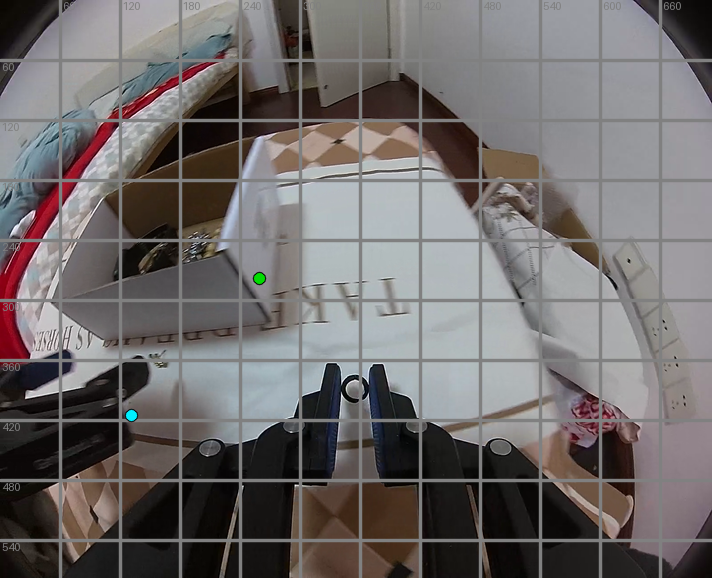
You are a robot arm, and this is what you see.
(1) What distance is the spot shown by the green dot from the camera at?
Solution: 15.3 cm
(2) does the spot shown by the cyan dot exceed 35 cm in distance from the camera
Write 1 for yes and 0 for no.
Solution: 0
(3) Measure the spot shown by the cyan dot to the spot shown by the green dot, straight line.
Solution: 14.7 cm
